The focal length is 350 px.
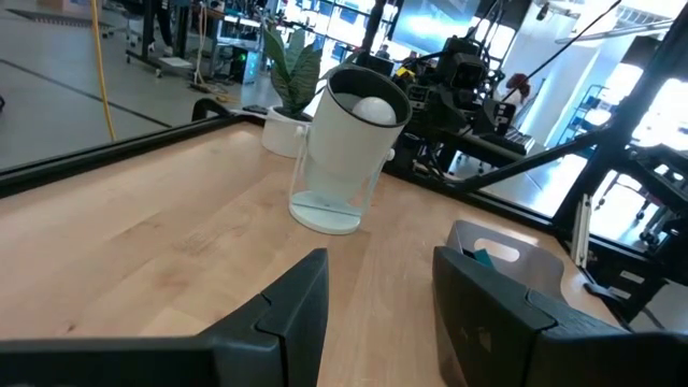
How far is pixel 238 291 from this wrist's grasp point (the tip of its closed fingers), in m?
0.244

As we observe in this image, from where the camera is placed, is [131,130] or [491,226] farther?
[131,130]

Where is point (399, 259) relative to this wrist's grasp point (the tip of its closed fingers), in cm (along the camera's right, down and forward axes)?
(5.9, 6.3, 34.9)

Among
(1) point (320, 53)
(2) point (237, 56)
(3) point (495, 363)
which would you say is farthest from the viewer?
(2) point (237, 56)

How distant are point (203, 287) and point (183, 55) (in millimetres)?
5170

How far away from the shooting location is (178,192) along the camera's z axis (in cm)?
43.6

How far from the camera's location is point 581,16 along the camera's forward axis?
427.0cm

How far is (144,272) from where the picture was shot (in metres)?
0.304

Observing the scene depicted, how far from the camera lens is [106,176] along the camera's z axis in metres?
0.418

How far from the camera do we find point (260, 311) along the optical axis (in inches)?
2.63

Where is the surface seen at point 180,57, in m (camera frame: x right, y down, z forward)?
(-2.213, -1.852, 4.587)

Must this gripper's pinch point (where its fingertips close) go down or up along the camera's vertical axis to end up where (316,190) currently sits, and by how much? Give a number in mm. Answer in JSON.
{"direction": "up", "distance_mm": 27}

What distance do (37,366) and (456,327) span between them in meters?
0.082

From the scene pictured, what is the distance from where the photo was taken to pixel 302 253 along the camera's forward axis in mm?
404

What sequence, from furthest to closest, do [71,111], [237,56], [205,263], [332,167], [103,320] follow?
[237,56]
[71,111]
[332,167]
[205,263]
[103,320]

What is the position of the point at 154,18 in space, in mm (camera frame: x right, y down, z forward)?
(-2364, -2188, 4230)

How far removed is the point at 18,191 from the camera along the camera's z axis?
34.3cm

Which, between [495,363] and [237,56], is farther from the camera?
[237,56]

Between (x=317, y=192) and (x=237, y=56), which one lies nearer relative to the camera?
(x=317, y=192)

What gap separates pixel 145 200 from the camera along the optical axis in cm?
40.0

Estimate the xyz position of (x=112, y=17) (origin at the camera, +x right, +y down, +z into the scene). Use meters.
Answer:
(-3.153, -2.411, 4.629)

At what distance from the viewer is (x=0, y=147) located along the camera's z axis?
1.944 metres

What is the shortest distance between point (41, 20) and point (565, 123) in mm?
6819

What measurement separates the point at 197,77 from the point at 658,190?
4.732 meters

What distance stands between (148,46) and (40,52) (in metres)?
1.085

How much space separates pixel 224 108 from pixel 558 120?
465.0 centimetres

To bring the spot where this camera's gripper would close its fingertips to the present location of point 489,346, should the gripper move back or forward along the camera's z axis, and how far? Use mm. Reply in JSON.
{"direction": "back", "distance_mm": 37}
